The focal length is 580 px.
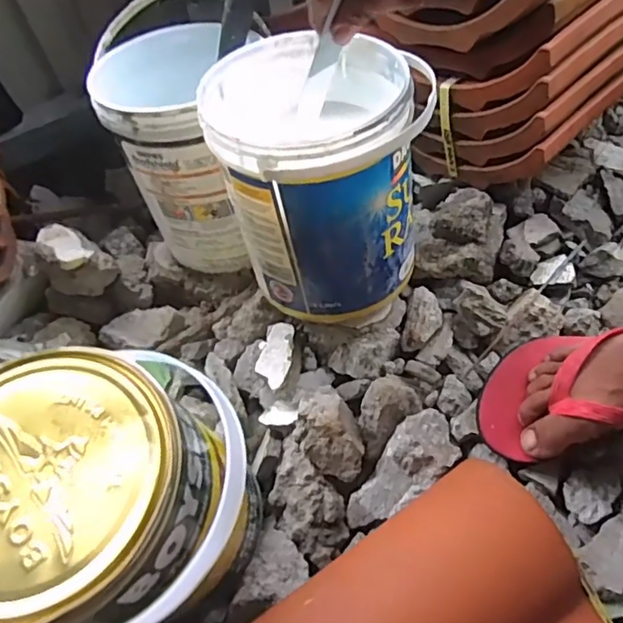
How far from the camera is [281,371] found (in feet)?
1.835

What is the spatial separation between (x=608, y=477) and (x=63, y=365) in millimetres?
455

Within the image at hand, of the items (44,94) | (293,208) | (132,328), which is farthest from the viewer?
(44,94)

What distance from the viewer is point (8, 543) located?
1.138 ft

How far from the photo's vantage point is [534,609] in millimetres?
414

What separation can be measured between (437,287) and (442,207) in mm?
84

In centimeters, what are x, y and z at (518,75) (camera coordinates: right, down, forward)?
(18.7, -21.2, 49.4)

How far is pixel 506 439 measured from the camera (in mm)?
495

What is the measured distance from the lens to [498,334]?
0.550 m

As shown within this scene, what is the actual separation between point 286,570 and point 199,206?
349 mm

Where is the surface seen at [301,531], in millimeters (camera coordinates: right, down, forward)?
(-5, 195, 525)

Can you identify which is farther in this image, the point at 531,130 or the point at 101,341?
the point at 101,341

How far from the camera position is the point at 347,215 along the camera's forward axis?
0.467 metres

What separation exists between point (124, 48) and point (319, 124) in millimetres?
210

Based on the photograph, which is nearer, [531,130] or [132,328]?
[531,130]

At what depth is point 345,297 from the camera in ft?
1.765

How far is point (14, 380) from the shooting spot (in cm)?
38.9

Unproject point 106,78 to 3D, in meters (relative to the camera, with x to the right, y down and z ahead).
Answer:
(-0.198, -0.231, 0.605)

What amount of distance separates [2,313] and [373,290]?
0.425m

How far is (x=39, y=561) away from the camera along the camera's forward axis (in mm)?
339

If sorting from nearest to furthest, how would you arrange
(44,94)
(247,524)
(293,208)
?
(293,208) < (247,524) < (44,94)

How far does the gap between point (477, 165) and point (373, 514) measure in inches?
14.35

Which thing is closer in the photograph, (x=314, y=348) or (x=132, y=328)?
(x=314, y=348)
